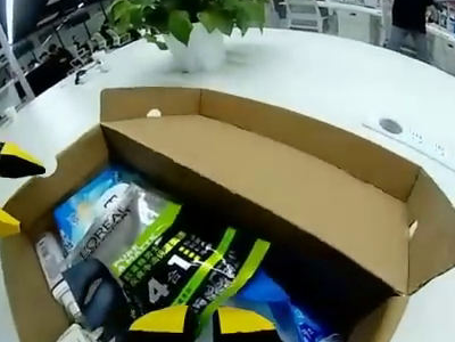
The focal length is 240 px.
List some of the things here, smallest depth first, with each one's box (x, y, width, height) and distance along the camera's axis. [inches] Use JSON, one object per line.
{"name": "silver green plastic packet", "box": [63, 184, 106, 86], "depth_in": 7.8}
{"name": "white chair", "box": [107, 28, 24, 20], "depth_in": 161.3}
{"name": "white chair", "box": [89, 32, 19, 19], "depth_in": 181.7}

